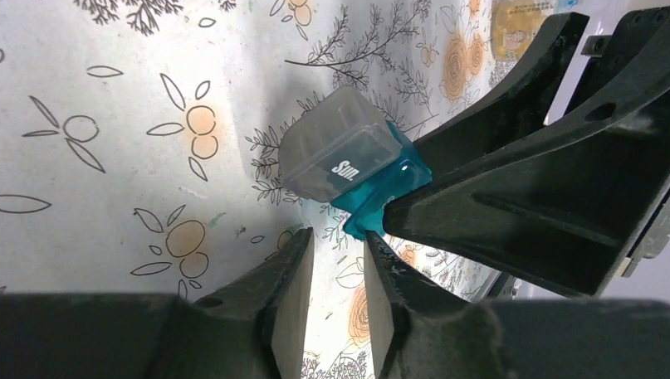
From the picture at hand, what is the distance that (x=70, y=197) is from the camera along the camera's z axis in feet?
0.283

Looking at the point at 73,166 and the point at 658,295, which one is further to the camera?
the point at 658,295

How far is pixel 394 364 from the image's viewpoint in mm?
67

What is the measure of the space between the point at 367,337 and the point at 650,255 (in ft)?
0.465

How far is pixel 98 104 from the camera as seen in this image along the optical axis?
0.288 feet

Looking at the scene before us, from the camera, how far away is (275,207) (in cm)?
13.8

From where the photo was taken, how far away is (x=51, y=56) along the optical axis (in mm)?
80

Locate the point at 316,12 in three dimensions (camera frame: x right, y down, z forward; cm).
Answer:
(-0.7, -6.9, 13.9)

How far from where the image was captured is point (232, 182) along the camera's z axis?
12.1 cm

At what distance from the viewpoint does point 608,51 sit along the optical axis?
149 mm

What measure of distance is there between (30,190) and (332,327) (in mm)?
139

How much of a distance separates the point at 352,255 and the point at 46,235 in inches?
5.03

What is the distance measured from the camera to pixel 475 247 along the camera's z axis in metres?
0.137

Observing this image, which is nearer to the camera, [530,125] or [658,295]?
[530,125]

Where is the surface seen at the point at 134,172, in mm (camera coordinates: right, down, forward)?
(-54, -4, 97)

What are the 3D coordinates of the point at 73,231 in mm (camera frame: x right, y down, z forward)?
(-64, 10, 88)

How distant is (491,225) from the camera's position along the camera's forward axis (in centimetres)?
13.4

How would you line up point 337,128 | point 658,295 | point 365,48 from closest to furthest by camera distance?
1. point 337,128
2. point 365,48
3. point 658,295

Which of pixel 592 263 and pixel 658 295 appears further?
pixel 658 295

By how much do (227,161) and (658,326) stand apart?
110mm

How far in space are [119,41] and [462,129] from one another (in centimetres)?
14.2

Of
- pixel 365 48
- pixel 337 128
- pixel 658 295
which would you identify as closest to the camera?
pixel 337 128

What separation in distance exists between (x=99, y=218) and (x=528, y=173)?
5.28 inches
